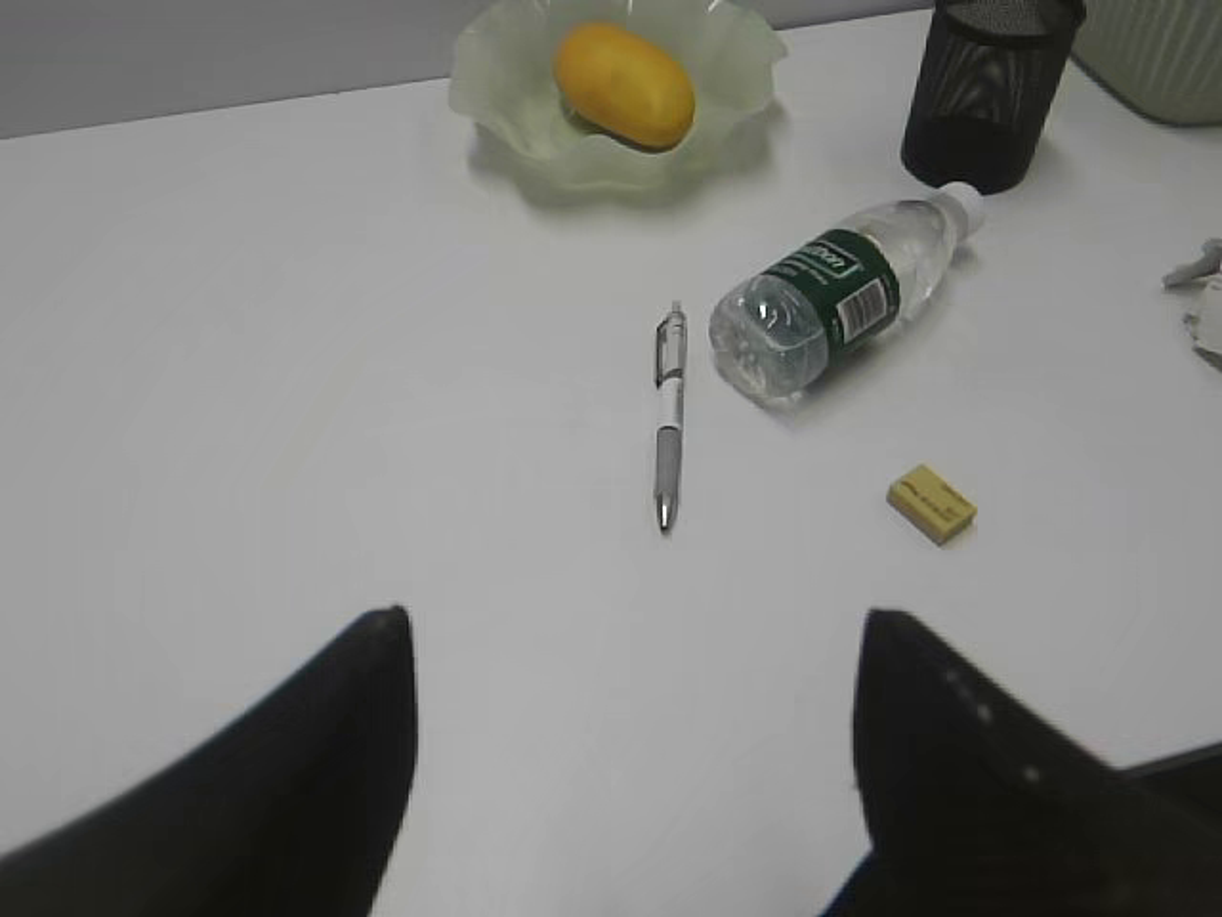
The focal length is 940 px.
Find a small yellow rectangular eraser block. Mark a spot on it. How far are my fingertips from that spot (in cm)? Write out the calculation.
Where the fingertips would meet: at (630, 672), depth ≈ 12.0 cm
Small yellow rectangular eraser block: at (930, 505), depth ≈ 41.5 cm
Ahead = object depth - fingertip depth = 41.5 - 12.0 = 29.5 cm
Right of the fingertips ≈ 13.8 cm
Down from the fingertips ≈ 0.4 cm
Straight-line distance = √(ahead² + right² + down²) = √(29.5² + 13.8² + 0.4²) = 32.6 cm
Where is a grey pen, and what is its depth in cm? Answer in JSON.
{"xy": [673, 333], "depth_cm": 49.3}
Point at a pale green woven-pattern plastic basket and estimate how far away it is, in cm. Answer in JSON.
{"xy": [1152, 48], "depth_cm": 60.5}
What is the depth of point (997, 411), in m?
0.46
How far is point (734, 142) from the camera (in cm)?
62.3
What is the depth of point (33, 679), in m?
0.38
